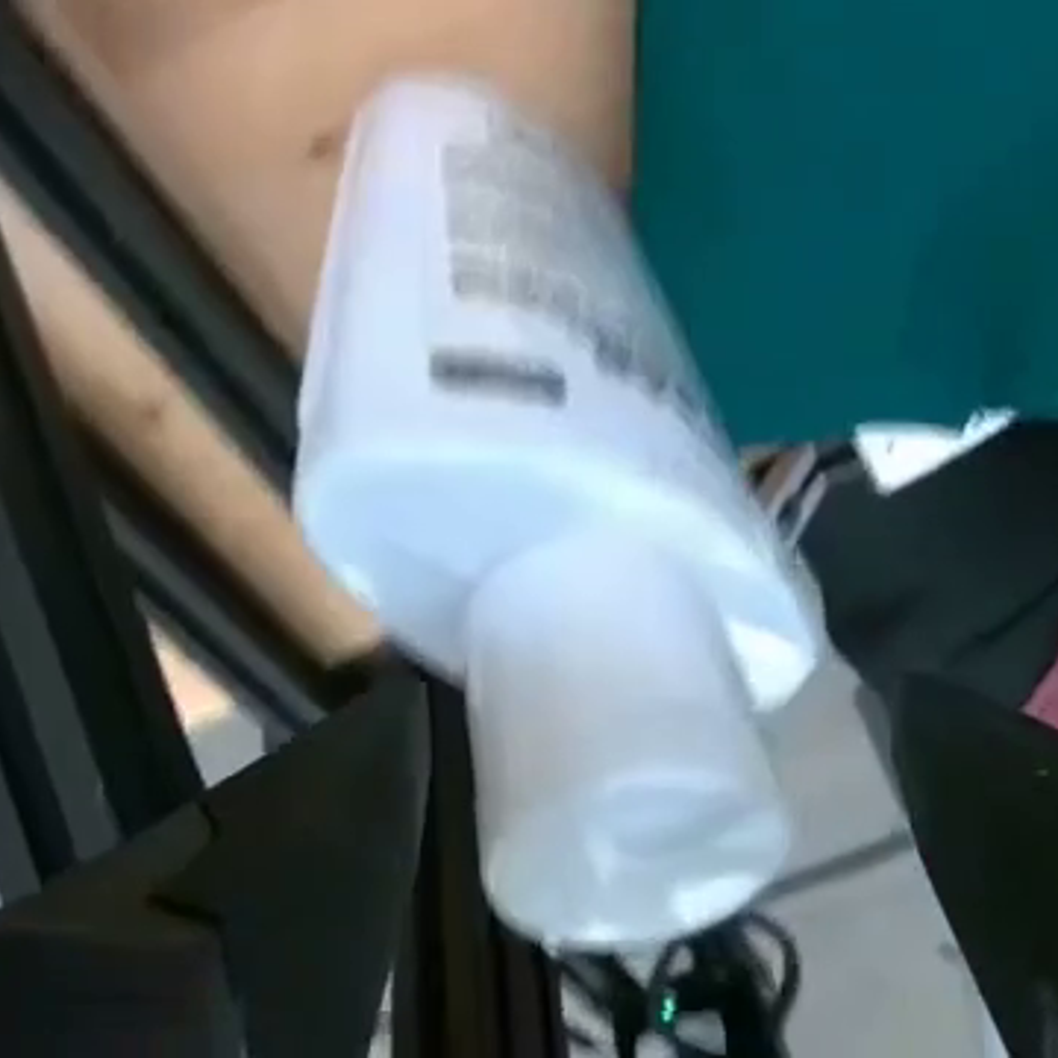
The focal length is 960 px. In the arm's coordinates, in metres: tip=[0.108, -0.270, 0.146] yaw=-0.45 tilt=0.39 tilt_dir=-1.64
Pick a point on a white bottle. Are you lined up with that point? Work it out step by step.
White bottle: pixel (524, 504)
Going straight down, the gripper lands at: (657, 704)
Offset right in the image: about -0.012 m
Offset up in the image: about 0.012 m
Image right, in the arm's axes = (cos(yaw), sin(yaw)) = (cos(-0.45), sin(-0.45)) = (0.900, -0.435)
Image up, in the arm's axes = (-sin(yaw), cos(yaw)) = (0.435, 0.900)
Move = offset right * image right + offset up * image up = -0.012 * (0.900, -0.435) + 0.012 * (0.435, 0.900) = (-0.006, 0.016) m
Target = tip + move = (0.108, -0.270) + (-0.006, 0.016) = (0.102, -0.254) m
Distance to move = sqrt((-0.006)^2 + 0.016^2) = 0.017 m
Lined up (within 0.02 m)? 0.017 < 0.02, so yes
